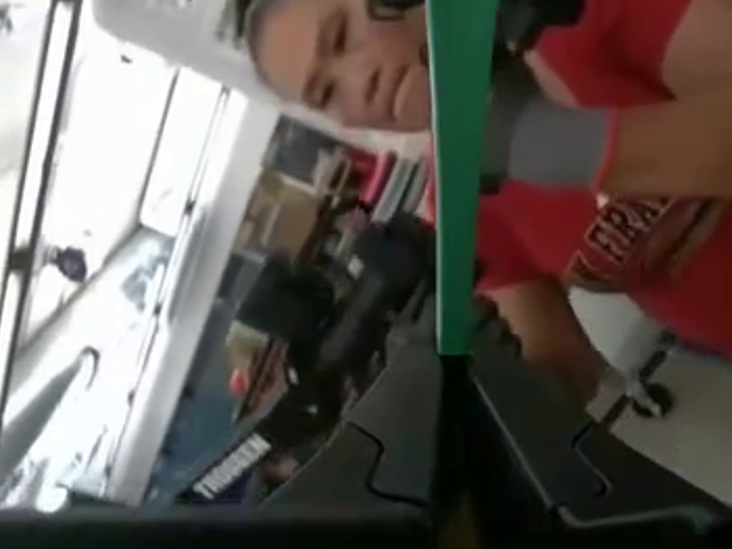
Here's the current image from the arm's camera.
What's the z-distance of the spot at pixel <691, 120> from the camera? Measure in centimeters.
52.1cm from the camera.
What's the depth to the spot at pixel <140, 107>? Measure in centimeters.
Depth: 440.5cm.
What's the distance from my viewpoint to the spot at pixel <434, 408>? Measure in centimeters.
I'd estimate 7.7cm.
